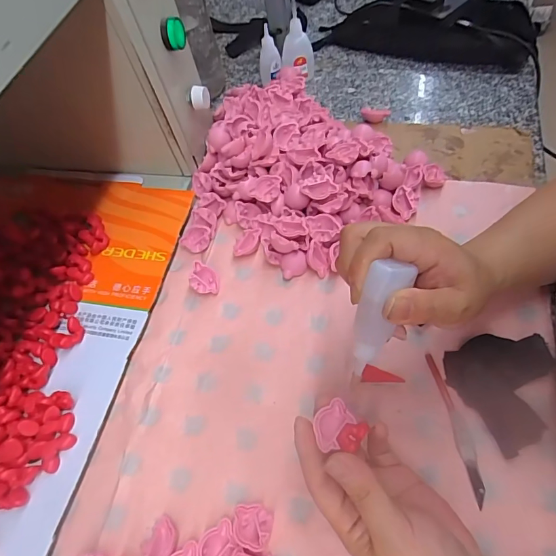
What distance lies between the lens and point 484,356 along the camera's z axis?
338 millimetres

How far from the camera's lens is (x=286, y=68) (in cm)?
56.2

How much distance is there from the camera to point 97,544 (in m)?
0.303

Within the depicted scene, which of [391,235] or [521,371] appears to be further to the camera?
[521,371]

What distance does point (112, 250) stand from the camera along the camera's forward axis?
0.445 m

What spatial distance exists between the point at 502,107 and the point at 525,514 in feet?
1.535

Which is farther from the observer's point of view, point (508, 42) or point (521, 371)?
point (508, 42)

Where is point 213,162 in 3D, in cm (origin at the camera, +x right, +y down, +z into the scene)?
(-7.6, -13.7, 48.9)

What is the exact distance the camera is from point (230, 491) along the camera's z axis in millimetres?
311

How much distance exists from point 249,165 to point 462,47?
37.1 centimetres

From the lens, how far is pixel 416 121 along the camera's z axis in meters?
0.525

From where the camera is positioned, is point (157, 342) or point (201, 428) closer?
point (201, 428)

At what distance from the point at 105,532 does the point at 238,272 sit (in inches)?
9.89

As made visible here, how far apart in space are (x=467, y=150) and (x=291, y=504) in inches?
16.89

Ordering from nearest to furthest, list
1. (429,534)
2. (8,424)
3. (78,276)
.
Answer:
(429,534), (8,424), (78,276)

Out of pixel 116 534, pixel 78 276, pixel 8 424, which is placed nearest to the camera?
pixel 116 534

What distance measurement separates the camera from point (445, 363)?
0.341 metres

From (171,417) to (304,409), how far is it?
0.381ft

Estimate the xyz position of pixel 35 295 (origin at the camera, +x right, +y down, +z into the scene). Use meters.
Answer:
(-0.244, 0.018, 0.415)

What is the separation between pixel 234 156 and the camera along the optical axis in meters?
0.440

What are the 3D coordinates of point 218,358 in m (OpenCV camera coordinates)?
(-0.056, 0.076, 0.379)

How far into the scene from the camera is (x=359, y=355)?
244 millimetres

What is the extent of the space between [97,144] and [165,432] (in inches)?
13.20
